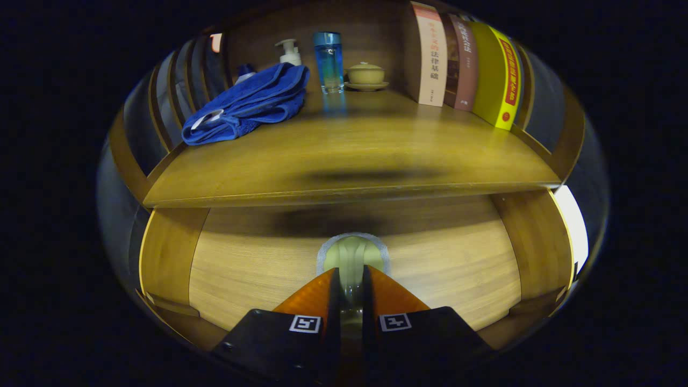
Does pixel (219, 166) appear closer to the camera than pixel (277, 82) in this picture?
yes
I'd like the distance from the camera to pixel (396, 136). (Unit: cm)
13.4 centimetres
Is pixel (309, 165) in excess of 30 centimetres from the lens?
no
